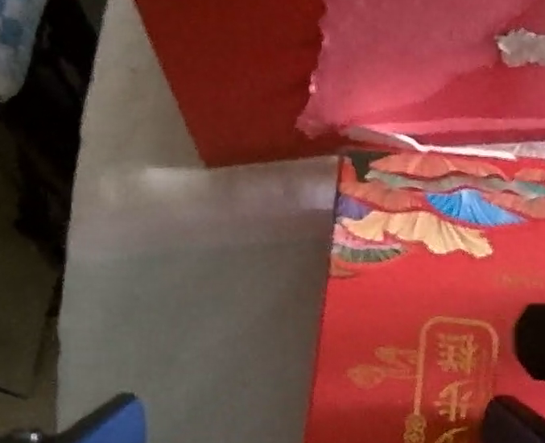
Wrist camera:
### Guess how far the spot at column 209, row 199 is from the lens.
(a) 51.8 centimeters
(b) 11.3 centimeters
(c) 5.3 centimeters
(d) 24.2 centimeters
(d) 24.2 centimeters

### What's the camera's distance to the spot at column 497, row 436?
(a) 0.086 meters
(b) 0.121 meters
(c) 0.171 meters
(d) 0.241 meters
(b) 0.121 meters

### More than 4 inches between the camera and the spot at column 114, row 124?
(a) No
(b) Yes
(b) Yes

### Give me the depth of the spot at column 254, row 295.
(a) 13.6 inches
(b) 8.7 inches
(b) 8.7 inches

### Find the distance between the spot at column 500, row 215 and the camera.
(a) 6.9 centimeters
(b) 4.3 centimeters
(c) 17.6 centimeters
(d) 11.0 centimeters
(c) 17.6 centimeters

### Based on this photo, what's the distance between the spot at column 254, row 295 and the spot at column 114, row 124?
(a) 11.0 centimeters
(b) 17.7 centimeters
(a) 11.0 centimeters

